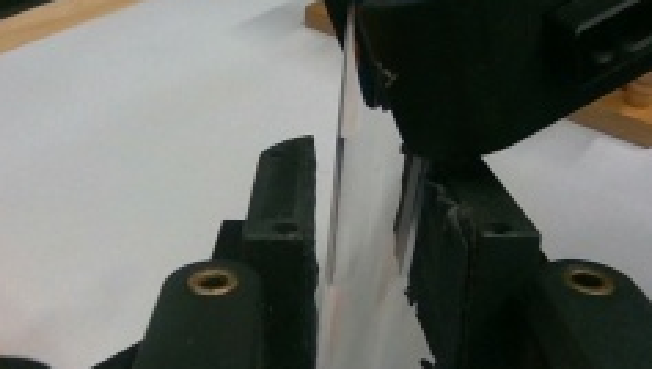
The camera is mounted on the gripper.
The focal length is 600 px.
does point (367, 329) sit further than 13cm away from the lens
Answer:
No.
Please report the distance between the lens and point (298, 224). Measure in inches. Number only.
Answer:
3.1
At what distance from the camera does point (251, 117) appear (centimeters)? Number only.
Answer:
34.1
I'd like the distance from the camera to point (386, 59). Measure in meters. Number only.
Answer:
0.074
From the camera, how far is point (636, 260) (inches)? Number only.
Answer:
10.4
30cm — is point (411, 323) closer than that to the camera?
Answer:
Yes.
